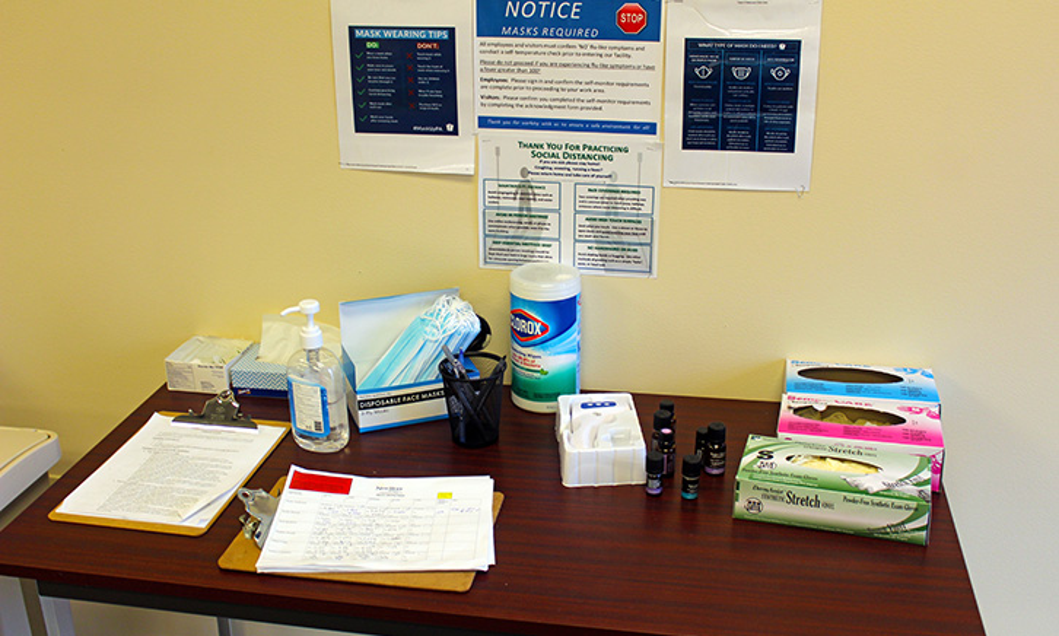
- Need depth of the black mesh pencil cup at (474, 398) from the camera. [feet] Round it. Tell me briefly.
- Around 5 feet.
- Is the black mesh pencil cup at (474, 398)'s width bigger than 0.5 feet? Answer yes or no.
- No.
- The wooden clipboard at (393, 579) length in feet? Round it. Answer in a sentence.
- It's about 1 foot long.
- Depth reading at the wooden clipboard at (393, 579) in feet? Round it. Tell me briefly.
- Roughly 5 feet.
